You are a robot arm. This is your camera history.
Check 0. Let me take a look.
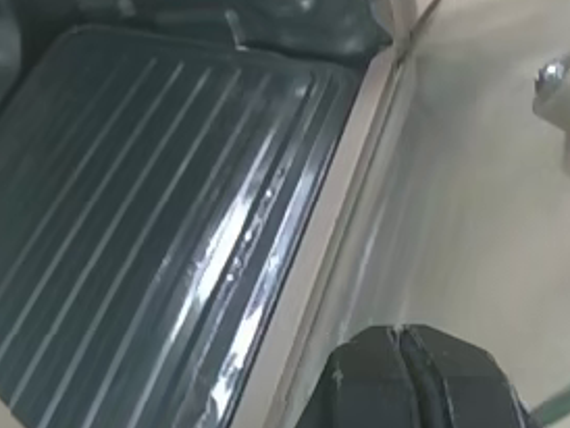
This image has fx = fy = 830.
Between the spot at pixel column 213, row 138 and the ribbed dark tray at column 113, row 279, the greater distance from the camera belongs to the spot at pixel column 213, row 138.
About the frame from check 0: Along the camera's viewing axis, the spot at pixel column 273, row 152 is 322 millimeters out.
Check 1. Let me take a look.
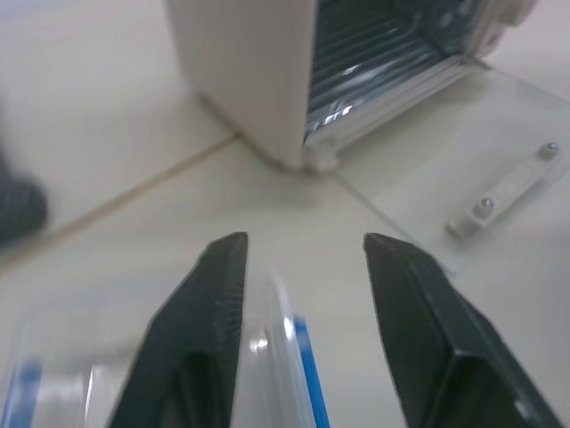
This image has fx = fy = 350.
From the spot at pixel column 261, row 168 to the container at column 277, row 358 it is 166 millimeters.
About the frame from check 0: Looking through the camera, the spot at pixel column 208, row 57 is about 371 millimeters away.
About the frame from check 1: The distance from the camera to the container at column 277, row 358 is 198 millimeters.
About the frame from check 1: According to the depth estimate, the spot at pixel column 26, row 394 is 209 millimeters from the camera.
